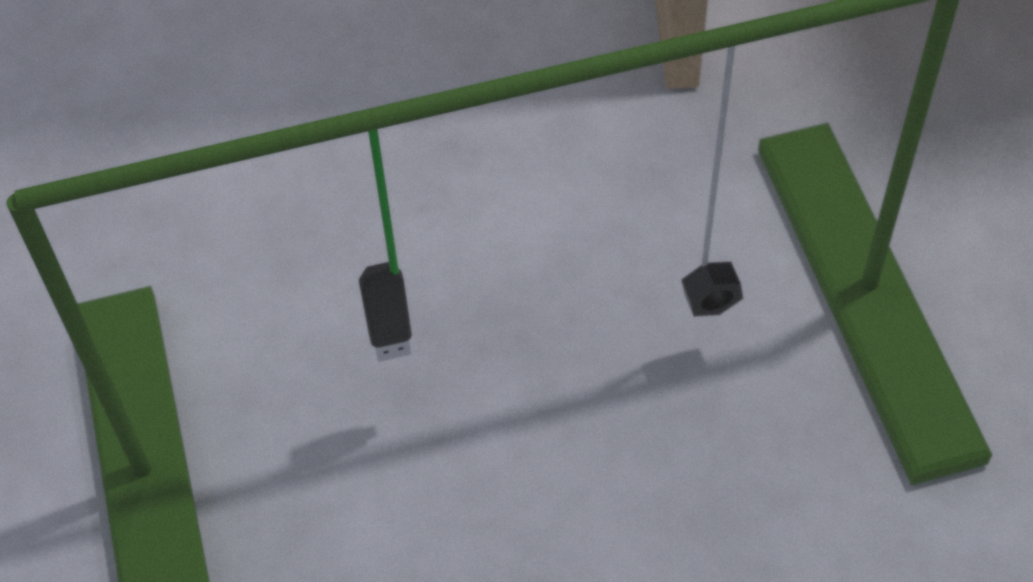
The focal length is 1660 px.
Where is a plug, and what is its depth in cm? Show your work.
Pixel: (386, 311)
Opposite edges: (364, 315), (407, 307)
Span in pixels = sqrt((407 - 364)^2 + (315 - 307)^2) = 44 px
Physical span: about 1.5 cm
Depth = focal length * physical span / span in pixels = 1660 * 1.5 / 44 = 56.6 cm
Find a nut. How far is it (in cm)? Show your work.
Pixel: (712, 289)
Opposite edges: (687, 299), (738, 278)
Span in pixels = sqrt((738 - 687)^2 + (299 - 278)^2) = 55 px
Physical span: about 2.0 cm
Depth = focal length * physical span / span in pixels = 1660 * 2.0 / 55 = 60.4 cm
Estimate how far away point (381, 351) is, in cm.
57.8
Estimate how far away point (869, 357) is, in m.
0.619
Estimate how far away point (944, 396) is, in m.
0.609
